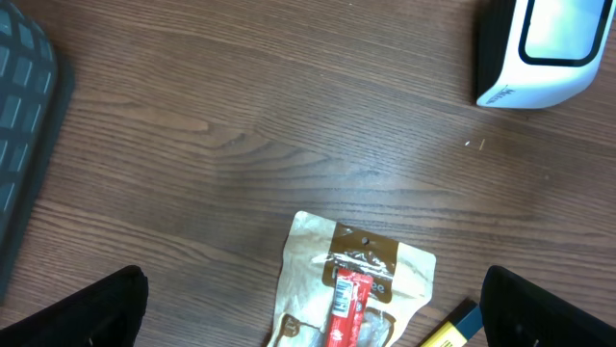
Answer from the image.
The in-plane displacement between the gripper axis and the yellow highlighter amounts to 0.152 m to the right and 0.208 m down.
As far as I can tell, the snack bag seen at column 328, row 246 is 0.318 m from the camera.
To line up with the snack bag seen at column 328, row 246, the gripper must shift right.
